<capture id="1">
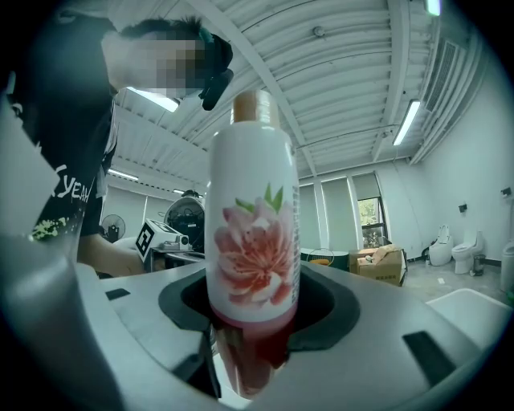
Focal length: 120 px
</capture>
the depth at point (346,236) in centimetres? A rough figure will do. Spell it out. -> Two hundred seventy centimetres.
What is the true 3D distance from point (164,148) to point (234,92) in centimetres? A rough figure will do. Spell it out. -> One hundred ninety-seven centimetres.
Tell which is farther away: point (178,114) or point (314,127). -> Point (314,127).
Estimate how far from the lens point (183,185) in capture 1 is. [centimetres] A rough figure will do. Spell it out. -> Three hundred eighty-one centimetres.
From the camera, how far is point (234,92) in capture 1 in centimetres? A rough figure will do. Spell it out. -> One hundred twenty-four centimetres.
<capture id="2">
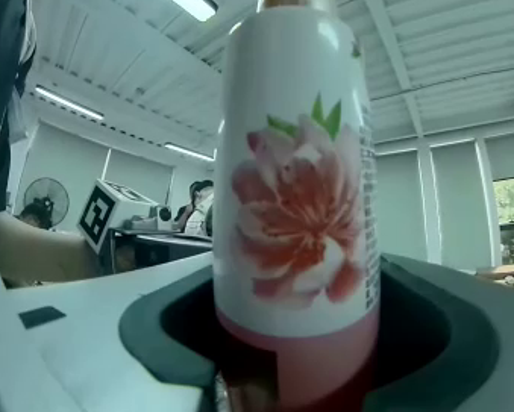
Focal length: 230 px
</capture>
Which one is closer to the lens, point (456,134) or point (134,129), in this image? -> Point (456,134).
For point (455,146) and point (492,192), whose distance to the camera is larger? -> Point (455,146).
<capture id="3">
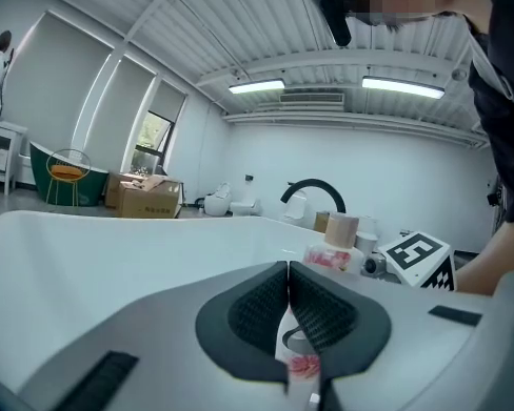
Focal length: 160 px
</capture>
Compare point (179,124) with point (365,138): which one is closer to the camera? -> Point (365,138).
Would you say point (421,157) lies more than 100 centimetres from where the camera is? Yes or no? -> Yes.
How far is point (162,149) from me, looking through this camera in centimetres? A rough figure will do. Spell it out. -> Three hundred nineteen centimetres.
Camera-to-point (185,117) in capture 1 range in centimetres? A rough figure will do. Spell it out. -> One hundred fifty-three centimetres.
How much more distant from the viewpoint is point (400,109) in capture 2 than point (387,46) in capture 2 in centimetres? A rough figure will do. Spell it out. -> One hundred twenty-one centimetres.
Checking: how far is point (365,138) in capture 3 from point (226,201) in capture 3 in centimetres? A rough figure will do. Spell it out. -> Three hundred thirty-six centimetres.
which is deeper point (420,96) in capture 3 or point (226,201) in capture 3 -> Point (226,201) in capture 3.
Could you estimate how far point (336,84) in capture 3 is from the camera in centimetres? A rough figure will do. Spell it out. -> One hundred eighty-five centimetres.
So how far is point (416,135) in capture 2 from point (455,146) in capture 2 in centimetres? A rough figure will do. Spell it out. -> Sixty-nine centimetres.
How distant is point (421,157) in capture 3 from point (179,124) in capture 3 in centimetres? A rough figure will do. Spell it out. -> Five hundred five centimetres.
